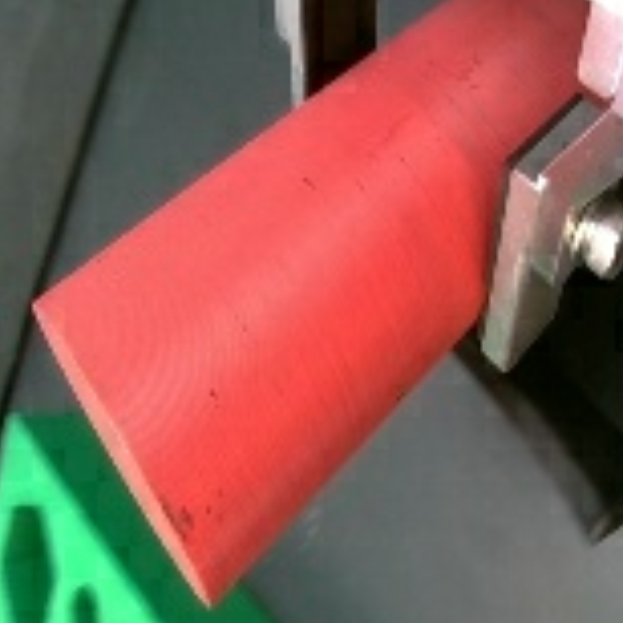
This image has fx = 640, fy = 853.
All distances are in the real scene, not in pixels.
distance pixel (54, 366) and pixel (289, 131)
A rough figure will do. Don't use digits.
three hundred nineteen millimetres
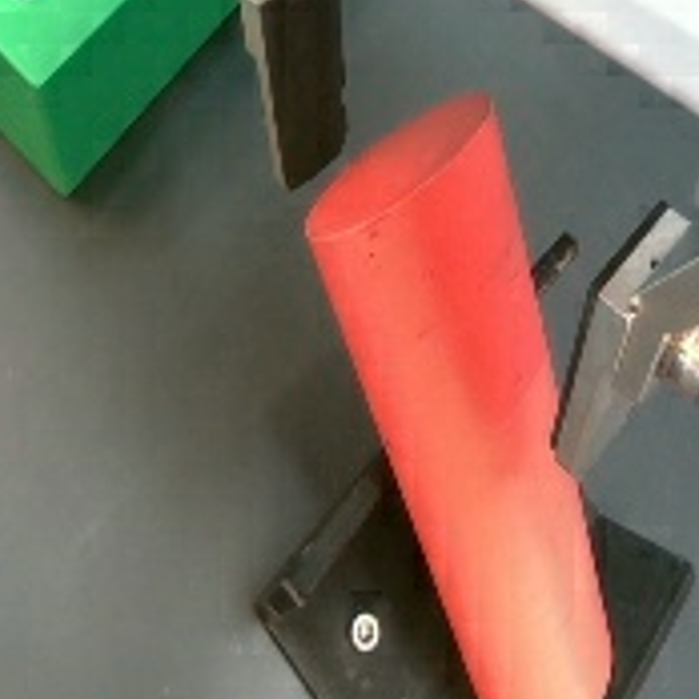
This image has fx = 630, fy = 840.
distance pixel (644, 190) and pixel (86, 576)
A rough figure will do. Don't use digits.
two hundred eighty-one millimetres
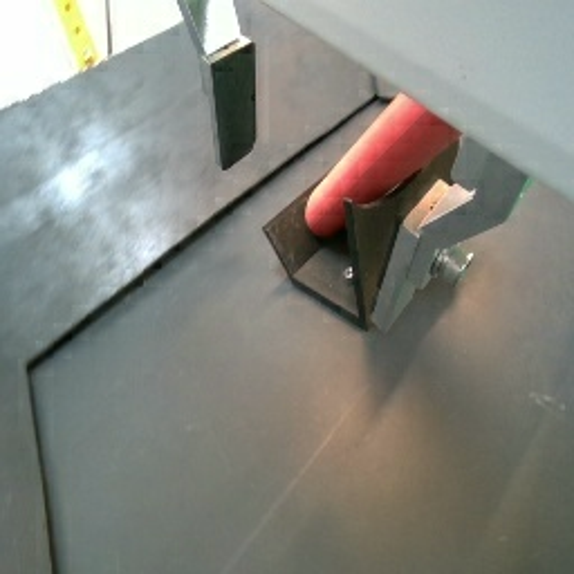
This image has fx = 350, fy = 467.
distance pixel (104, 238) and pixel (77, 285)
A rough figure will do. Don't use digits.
forty-five millimetres
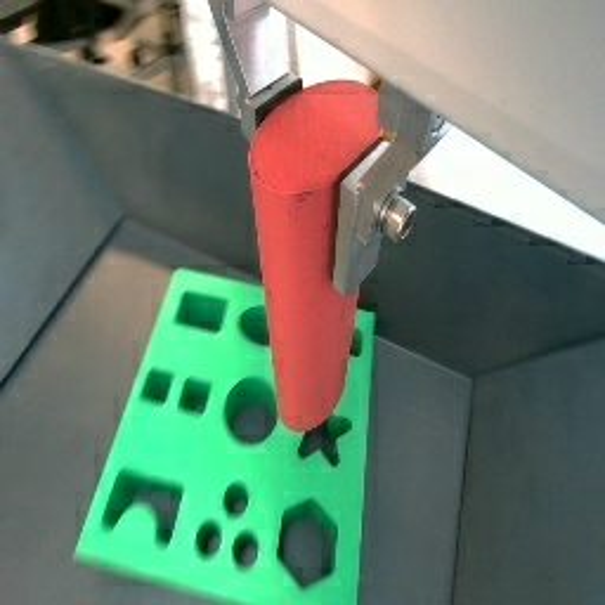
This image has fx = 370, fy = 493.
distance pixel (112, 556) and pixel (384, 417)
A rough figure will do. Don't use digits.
two hundred seventy-eight millimetres
